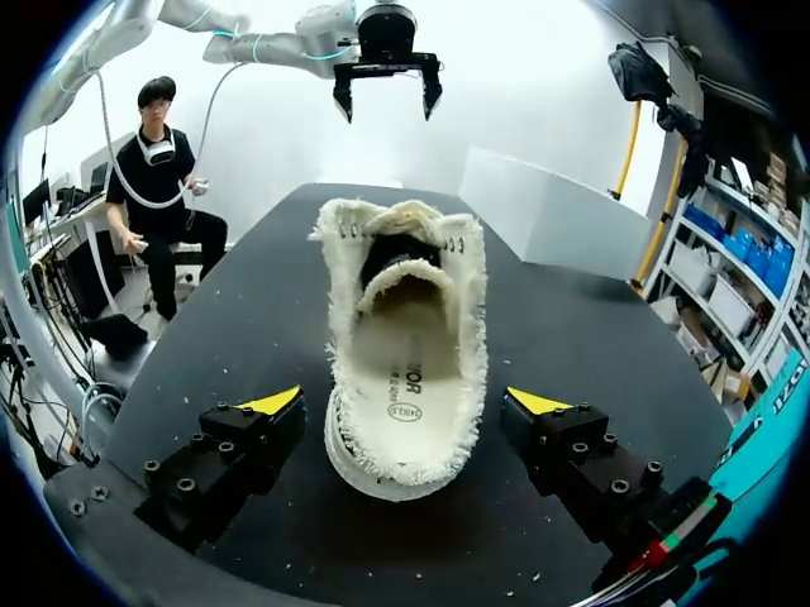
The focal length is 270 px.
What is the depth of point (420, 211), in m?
0.20
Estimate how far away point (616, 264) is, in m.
0.38
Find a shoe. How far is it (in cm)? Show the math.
Pixel: (406, 264)
Endpoints: (331, 353), (483, 343)
Size in pixels = √((483 - 331)² + (353 - 343)²) = 152 px
Real size ≈ 7.1 cm
Depth = focal length × real size / size in pixels = 270 × 7.1 / 152 = 12.6 cm
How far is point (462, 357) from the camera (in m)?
0.12
